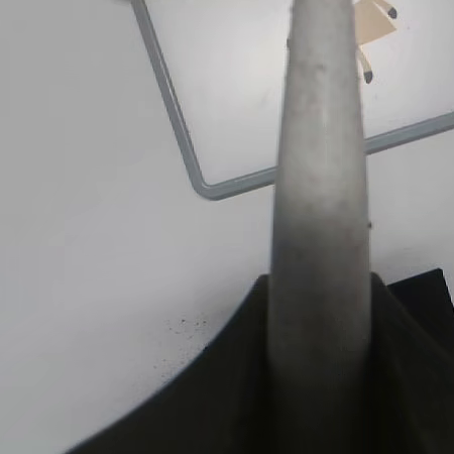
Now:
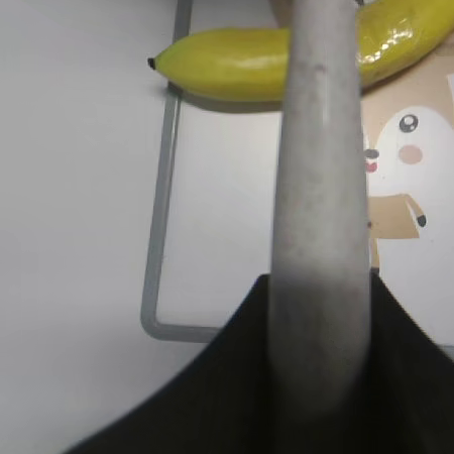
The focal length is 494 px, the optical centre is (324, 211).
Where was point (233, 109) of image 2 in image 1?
out of view
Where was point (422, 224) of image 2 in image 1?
[394, 16]
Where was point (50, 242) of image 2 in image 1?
[95, 155]
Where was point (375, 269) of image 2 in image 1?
[369, 72]
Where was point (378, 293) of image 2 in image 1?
on the gripper
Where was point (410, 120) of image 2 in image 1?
out of view
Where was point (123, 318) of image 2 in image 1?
[180, 193]
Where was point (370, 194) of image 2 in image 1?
hidden
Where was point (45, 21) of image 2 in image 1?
out of view
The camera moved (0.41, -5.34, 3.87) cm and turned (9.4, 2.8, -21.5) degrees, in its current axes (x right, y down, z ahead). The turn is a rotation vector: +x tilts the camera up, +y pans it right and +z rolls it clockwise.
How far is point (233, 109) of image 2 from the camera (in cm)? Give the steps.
Match in image 1: out of view, so can't triangulate
Estimated depth ≈ 27.0 cm
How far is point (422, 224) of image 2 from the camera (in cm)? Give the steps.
Match in image 1: (394, 16)
Lens distortion: small
With the camera's turn undone = (394, 16) rotated by (-9.4, -2.8, 21.5) degrees = (416, 136)
Disparity in y = 136 - 224 = -88 px
Pixels from centre = 136 - 211 = -75 px
Depth = (focal length * move down - pixels from centre * move ahead) / disparity = (494 * (-5.34) - (-75) * 3.87) / (-88) = (-2637.96 - (-290.25)) / (-88) = -2347.71 / (-88) = 26.7 cm
